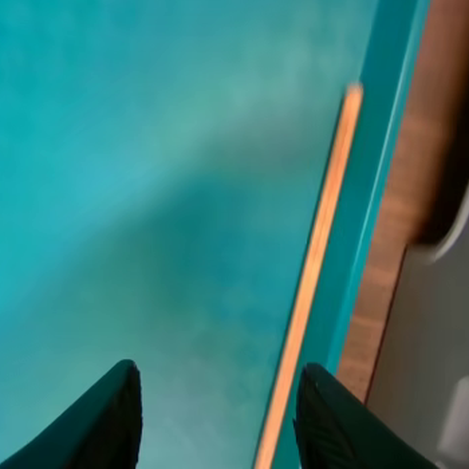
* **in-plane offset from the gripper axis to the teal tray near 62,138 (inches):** 2.6 left / 1.1 up
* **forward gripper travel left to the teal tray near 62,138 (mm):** 110
